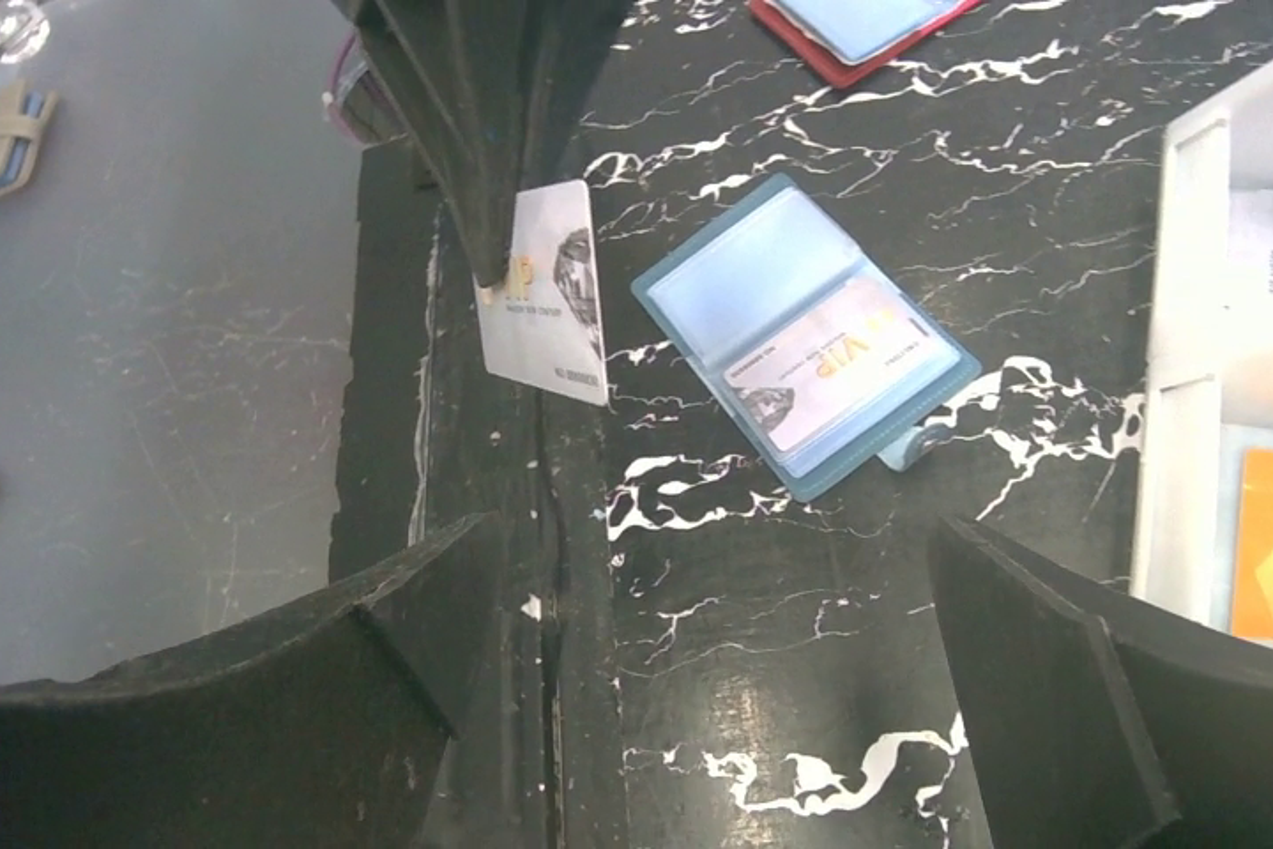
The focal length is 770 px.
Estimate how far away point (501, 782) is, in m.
0.335
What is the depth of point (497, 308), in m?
0.234
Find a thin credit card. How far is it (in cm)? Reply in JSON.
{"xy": [856, 345], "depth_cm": 36.1}
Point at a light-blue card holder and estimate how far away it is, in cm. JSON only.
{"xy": [771, 257], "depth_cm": 39.3}
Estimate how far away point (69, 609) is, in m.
0.431
